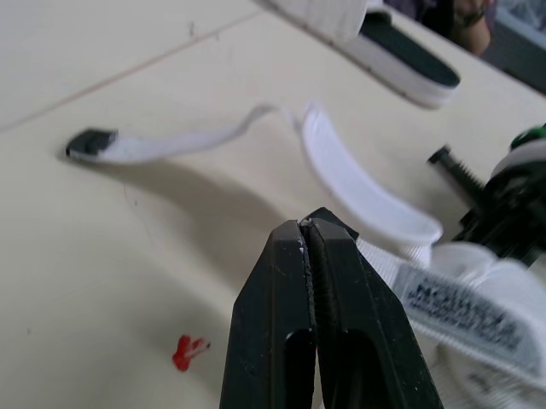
The camera is separated from the point at (431, 53) by 14 inches.
Out of the point at (136, 137) and the point at (441, 62), closest to the camera is the point at (136, 137).
Of the point at (192, 331) and the point at (408, 301), the one in front from the camera's view is the point at (408, 301).
Between the point at (481, 197) and the point at (416, 288), the one lying at greater depth is the point at (481, 197).
